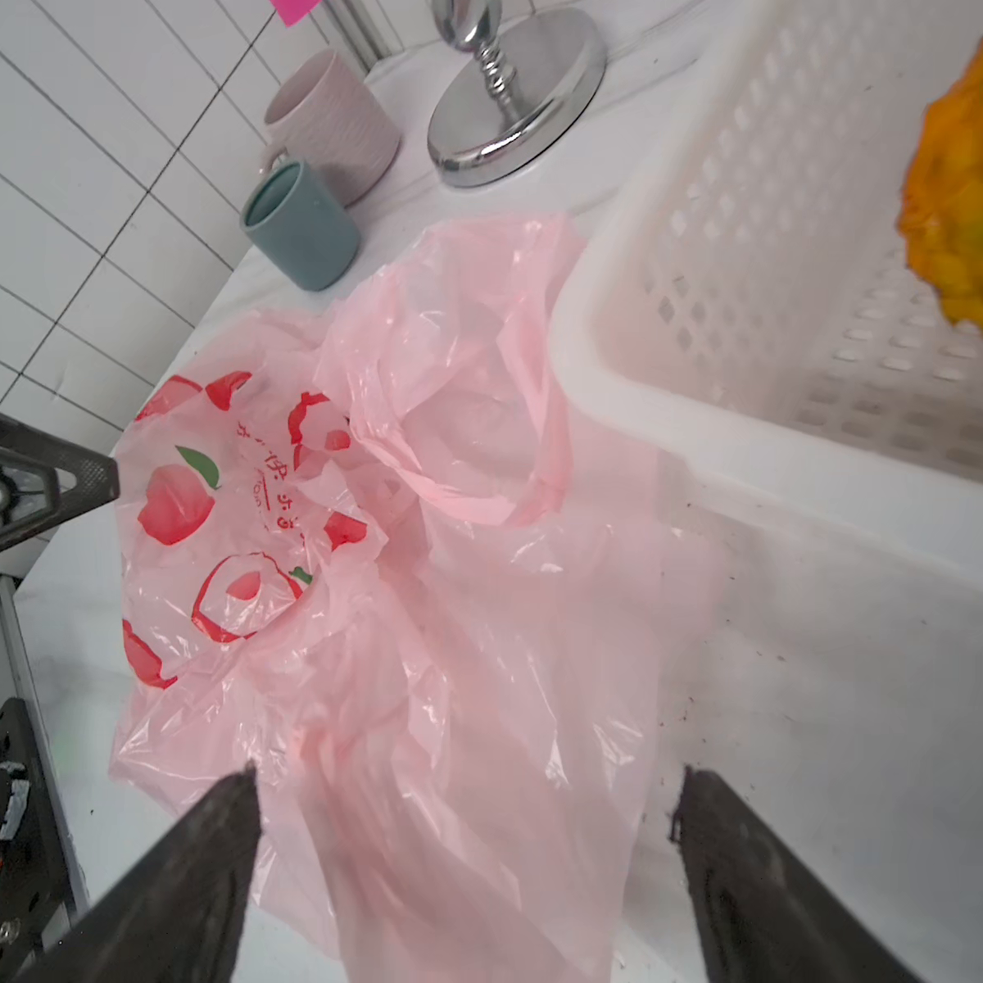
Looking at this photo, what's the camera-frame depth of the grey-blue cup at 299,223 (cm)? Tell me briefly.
The grey-blue cup at 299,223 is at a depth of 43.8cm.
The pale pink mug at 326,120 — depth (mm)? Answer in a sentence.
The pale pink mug at 326,120 appears at a camera distance of 472mm.
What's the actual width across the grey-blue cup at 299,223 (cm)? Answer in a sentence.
Side to side, the width of the grey-blue cup at 299,223 is about 7.0cm.
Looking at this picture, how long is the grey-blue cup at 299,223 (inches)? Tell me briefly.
Tip to tip, the grey-blue cup at 299,223 measures about 3.9in.
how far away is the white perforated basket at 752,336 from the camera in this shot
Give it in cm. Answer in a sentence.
The distance between the lens and the white perforated basket at 752,336 is 21.0cm.
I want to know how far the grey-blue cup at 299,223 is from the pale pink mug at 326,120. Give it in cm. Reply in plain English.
Straight-line distance, the grey-blue cup at 299,223 to the pale pink mug at 326,120: 10.4cm.
